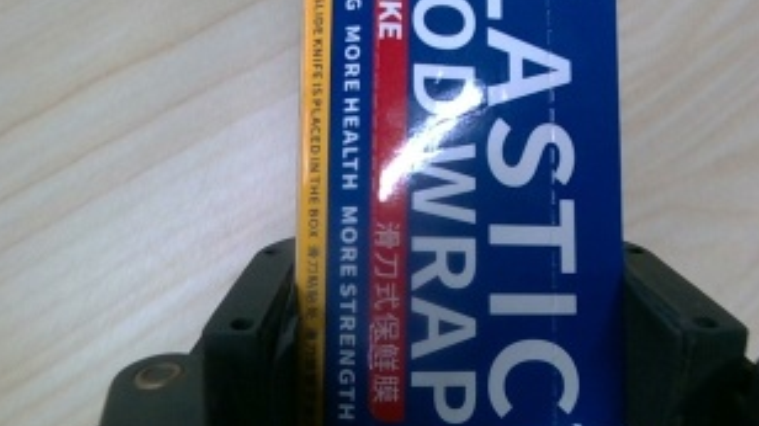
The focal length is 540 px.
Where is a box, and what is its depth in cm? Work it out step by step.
Position in the image: (462, 227)
Endpoints: (299, 241), (619, 241)
Apparent size = 619 - 299 = 320 px
Real size: about 5.3 cm
Depth = focal length * real size / apparent size = 540 * 5.3 / 320 = 8.9 cm
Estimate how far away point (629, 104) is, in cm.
15.1
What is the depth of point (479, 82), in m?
0.09
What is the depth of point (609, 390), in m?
0.09
